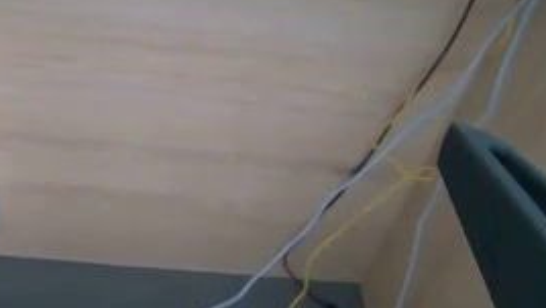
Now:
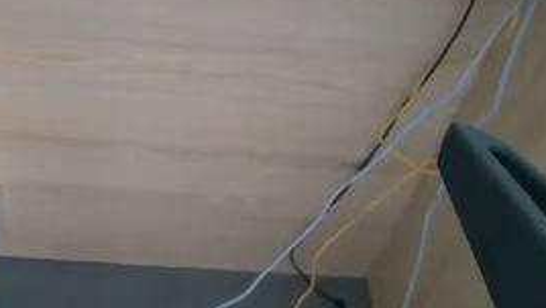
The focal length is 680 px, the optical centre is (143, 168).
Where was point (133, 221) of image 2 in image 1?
[127, 222]
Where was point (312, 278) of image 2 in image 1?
[305, 282]
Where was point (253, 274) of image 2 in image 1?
[246, 277]
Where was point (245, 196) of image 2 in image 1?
[239, 199]
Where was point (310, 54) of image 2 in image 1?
[306, 58]
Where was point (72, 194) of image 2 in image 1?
[67, 194]
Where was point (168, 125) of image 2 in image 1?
[163, 127]
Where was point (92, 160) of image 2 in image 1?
[88, 160]
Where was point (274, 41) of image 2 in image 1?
[270, 45]
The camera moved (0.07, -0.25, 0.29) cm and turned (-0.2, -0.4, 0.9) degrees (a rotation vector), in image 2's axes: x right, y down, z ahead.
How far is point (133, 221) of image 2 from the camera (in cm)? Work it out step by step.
Match in image 1: (127, 222)
Lens distortion: small
With the camera's turn undone = (127, 222) rotated by (0.2, 0.4, -0.9) degrees = (133, 220)
Disparity in y = 220 − 221 = -1 px, too small to triangulate
Estimated depth ≈ 125.0 cm
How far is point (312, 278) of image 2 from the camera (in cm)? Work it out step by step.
Match in image 1: (305, 282)
Lens distortion: small
With the camera's turn undone = (305, 282) rotated by (0.2, 0.4, -0.9) degrees = (312, 277)
Disparity in y = 277 − 278 = -1 px, too small to triangulate
Estimated depth ≈ 133.9 cm
